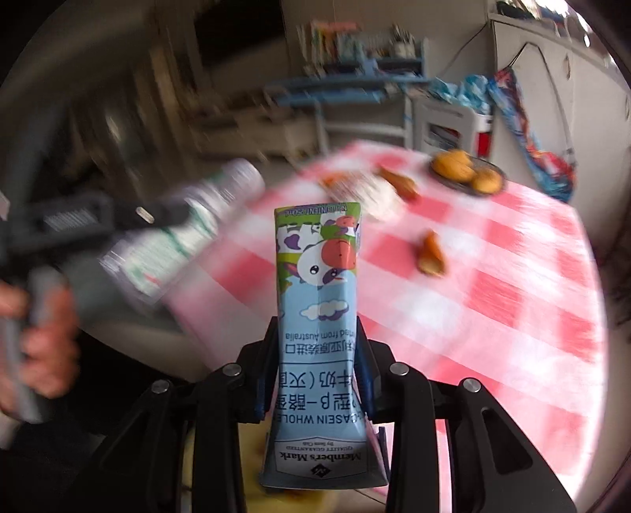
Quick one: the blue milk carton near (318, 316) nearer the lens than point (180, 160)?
yes
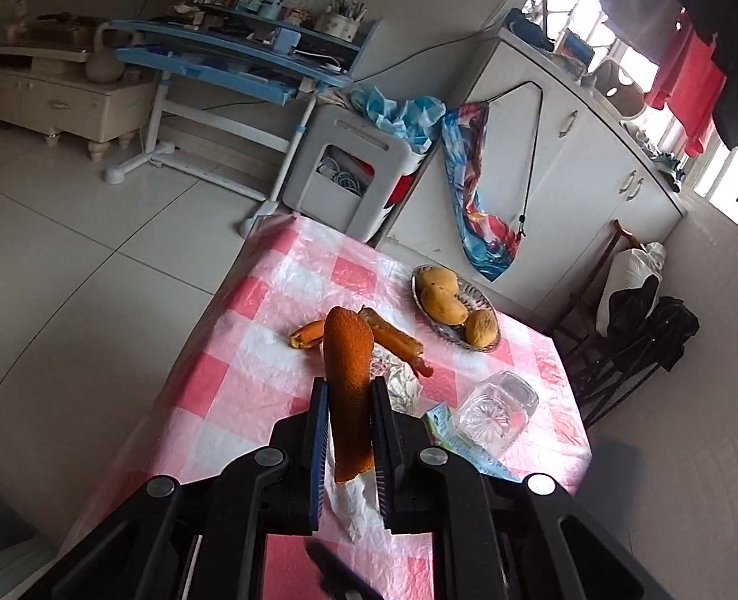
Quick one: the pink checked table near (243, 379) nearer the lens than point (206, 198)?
yes
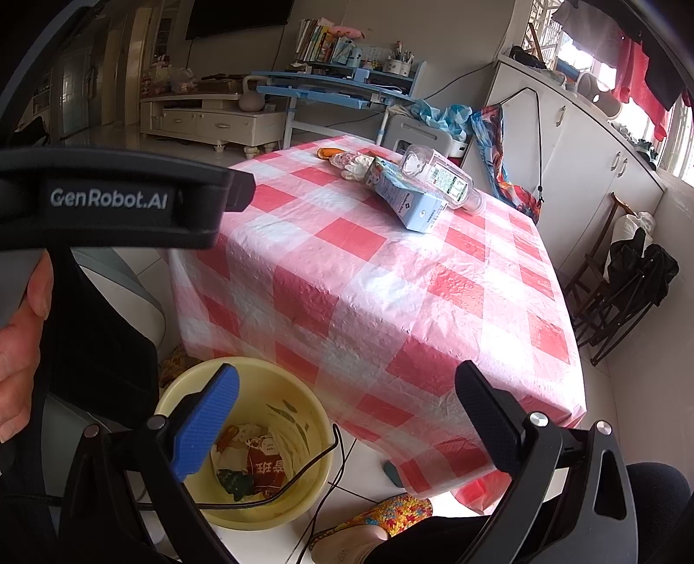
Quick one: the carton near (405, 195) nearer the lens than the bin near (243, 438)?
yes
